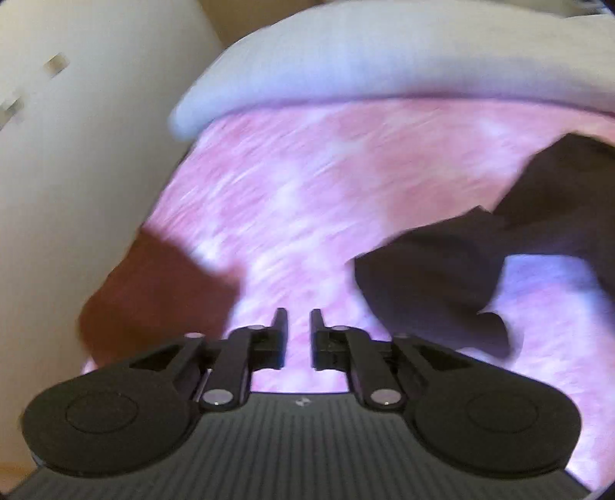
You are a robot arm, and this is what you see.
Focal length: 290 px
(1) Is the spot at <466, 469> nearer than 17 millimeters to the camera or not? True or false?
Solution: false
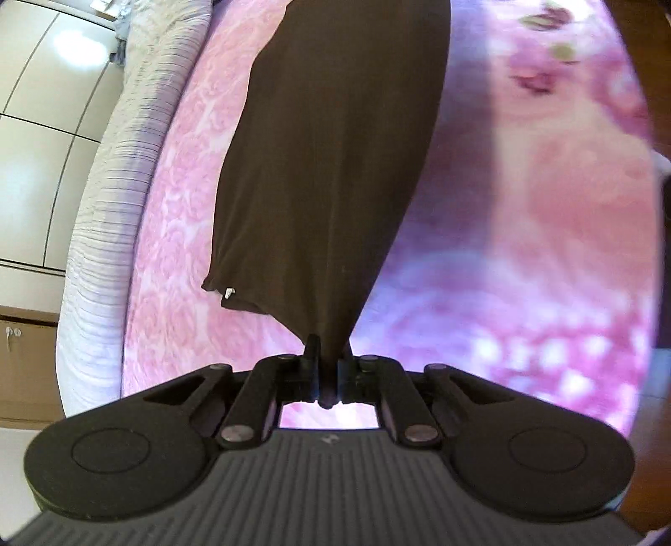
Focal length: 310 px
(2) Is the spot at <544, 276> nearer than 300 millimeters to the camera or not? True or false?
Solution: true
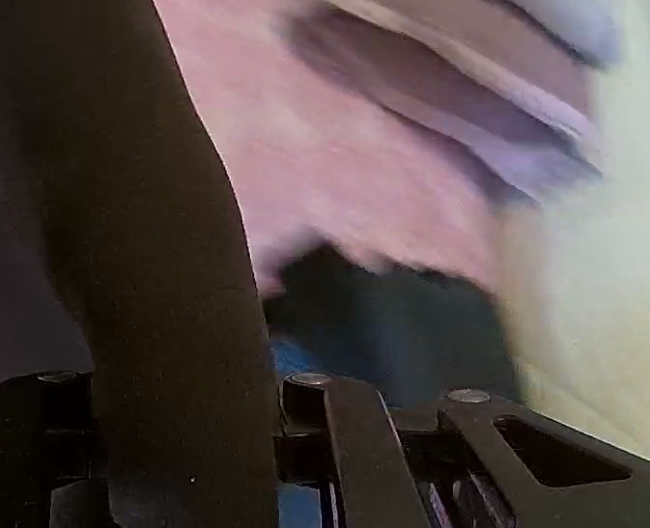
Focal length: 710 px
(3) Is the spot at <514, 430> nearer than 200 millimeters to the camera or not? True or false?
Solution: true
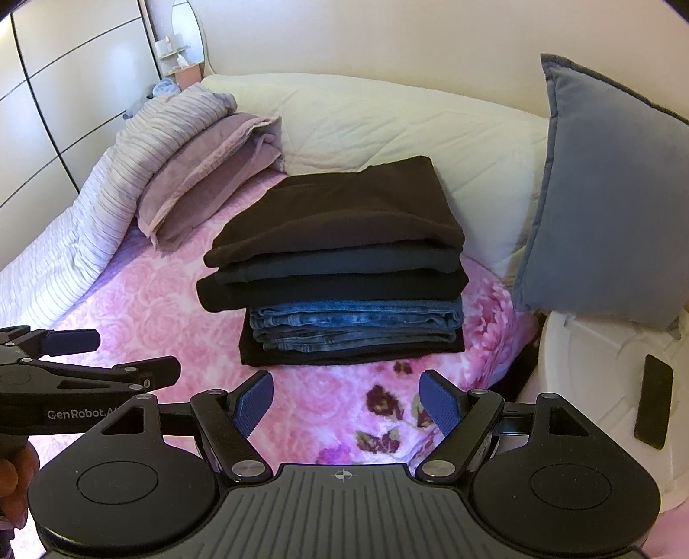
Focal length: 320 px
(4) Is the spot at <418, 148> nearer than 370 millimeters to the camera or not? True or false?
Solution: false
